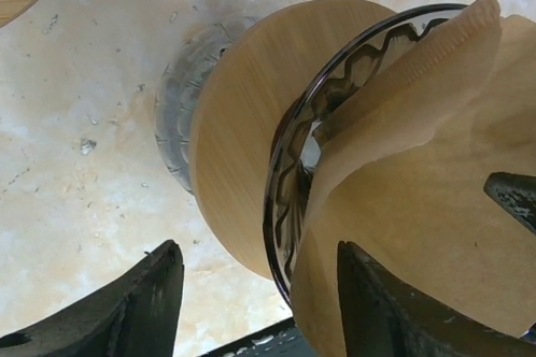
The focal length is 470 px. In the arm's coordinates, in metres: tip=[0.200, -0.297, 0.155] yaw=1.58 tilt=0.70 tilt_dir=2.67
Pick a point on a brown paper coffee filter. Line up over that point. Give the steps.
Brown paper coffee filter: pixel (462, 247)
Spot straight below the gripper: (259, 254)
Gap right in the image ≈ 0.076 m
Gap up in the image ≈ -0.006 m
Image right, in the arm's axes = (cos(yaw), sin(yaw)) = (cos(1.58), sin(1.58)) = (-0.009, 1.000)
Image up, in the arm's axes = (-sin(yaw), cos(yaw)) = (-1.000, -0.009)
Move = gap right × image right + gap up × image up = 0.076 × (-0.009, 1.000) + (-0.006) × (-1.000, -0.009) = (0.005, 0.076) m
New position = tip + move = (0.200, -0.297) + (0.005, 0.076) = (0.205, -0.221) m
Distance to move = √(0.005² + 0.076²) = 0.076 m
Lined up before moving (within 0.02 m)? 0.076 ≥ 0.02, so no
